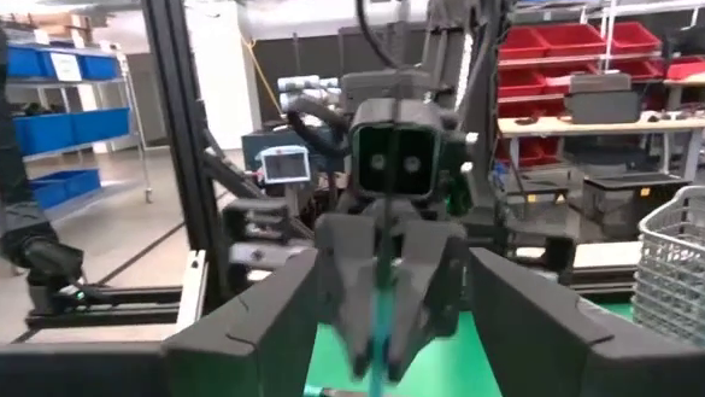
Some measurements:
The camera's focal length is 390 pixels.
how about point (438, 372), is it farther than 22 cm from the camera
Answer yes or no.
Yes

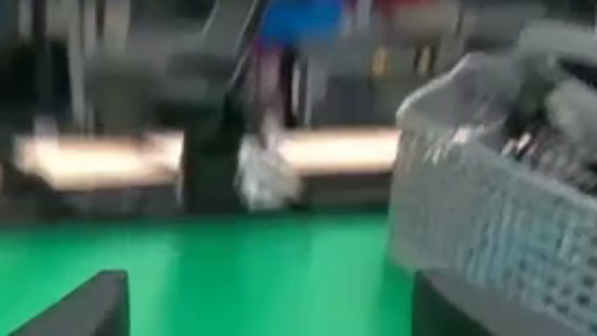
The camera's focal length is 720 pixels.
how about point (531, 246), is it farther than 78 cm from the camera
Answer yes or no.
No

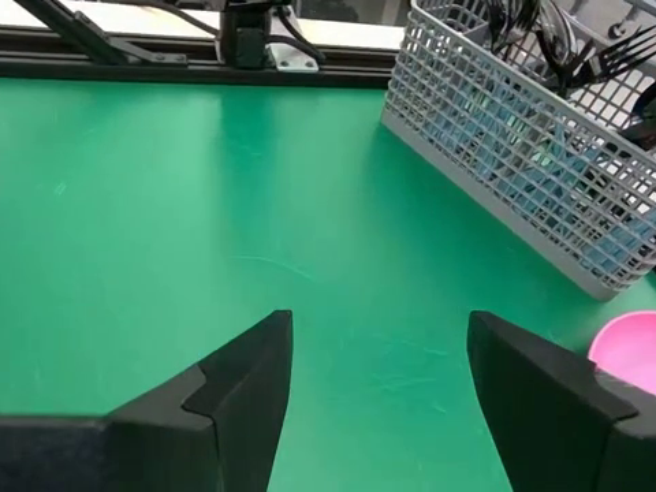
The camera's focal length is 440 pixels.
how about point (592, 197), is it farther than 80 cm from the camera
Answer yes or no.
No

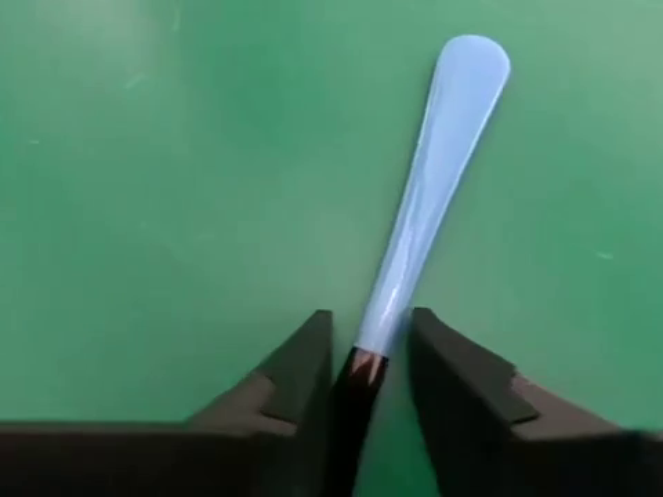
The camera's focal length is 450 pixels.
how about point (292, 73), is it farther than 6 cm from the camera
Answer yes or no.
Yes

